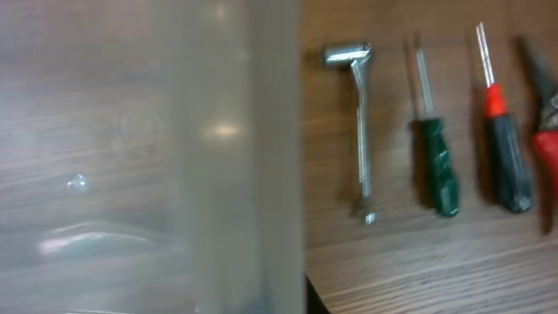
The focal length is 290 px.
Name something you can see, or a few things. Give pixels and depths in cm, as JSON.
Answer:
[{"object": "silver wrench", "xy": [360, 131], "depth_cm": 21.2}, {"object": "green screwdriver", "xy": [435, 166], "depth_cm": 20.6}, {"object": "red-and-black screwdriver", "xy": [506, 157], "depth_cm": 21.0}]

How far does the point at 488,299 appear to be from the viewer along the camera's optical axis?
0.755ft

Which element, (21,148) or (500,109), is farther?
(500,109)

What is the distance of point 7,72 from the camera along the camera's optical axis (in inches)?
7.03

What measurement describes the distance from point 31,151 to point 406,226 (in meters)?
0.26

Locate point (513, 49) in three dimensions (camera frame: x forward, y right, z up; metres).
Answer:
(0.229, 0.187, 0.085)

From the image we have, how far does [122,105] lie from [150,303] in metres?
0.13

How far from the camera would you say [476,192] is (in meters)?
0.23

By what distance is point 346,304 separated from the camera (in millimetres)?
213

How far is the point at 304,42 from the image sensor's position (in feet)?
0.67

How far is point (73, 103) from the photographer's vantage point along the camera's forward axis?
0.18 metres

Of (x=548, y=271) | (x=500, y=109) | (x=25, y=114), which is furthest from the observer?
(x=548, y=271)

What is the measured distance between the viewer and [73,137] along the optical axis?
185 mm

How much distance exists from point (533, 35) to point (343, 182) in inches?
7.72

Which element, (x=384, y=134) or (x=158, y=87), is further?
(x=384, y=134)

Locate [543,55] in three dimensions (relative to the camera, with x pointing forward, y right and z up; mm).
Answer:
(233, 214, 82)

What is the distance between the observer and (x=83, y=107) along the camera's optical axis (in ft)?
0.61

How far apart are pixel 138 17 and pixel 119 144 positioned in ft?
0.28
